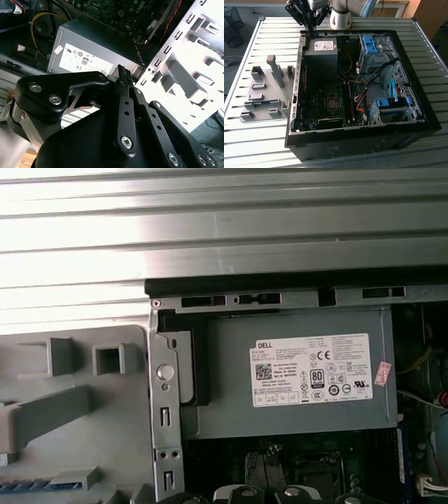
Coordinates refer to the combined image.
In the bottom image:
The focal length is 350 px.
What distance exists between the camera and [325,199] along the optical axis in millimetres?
379

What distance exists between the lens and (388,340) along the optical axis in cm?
22.0

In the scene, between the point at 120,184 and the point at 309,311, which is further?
the point at 120,184

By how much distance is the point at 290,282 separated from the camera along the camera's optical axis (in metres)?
0.211

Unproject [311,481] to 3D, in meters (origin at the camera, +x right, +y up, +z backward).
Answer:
(0.090, -0.149, -0.353)

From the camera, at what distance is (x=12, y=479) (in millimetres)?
378

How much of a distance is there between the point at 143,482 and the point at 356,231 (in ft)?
1.169

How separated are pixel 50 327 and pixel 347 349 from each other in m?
0.316

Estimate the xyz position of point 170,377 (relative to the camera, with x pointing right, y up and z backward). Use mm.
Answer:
(-32, -25, -211)

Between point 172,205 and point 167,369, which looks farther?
point 172,205

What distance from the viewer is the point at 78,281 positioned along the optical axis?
388mm

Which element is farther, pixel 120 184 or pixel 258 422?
pixel 120 184

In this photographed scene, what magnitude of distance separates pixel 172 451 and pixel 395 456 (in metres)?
0.249

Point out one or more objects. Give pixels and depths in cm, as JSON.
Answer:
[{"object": "grey holder block", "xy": [58, 420], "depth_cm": 31.5}]

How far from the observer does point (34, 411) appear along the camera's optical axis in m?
0.271

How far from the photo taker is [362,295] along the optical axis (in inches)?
8.38

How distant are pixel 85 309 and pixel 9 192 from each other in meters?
0.156

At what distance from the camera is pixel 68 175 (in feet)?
1.282
